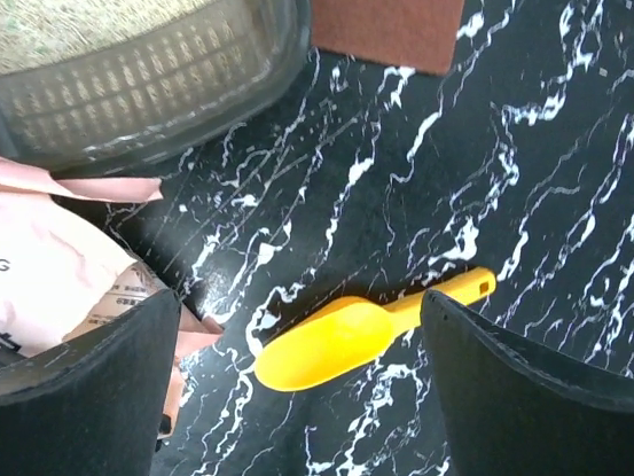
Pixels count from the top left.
Q1. At what distance from the camera does the spot at pixel x=93, y=219 appear?
A1. That's 14.5 inches.

Q2. At what distance from the camera does the spot at pixel x=53, y=108 appear?
A2. That's 11.0 inches.

Q3. At what distance from the camera does the spot at pixel x=383, y=239 appear?
A3. That's 16.3 inches.

Q4. At what distance from the camera does the spot at pixel x=267, y=467 appear?
A4. That's 16.9 inches.

Q5. At what distance from the camera does the spot at pixel x=555, y=10 appear?
A5. That's 16.1 inches.

Q6. At what distance from the camera does the spot at pixel x=510, y=101 appear?
A6. That's 16.3 inches.

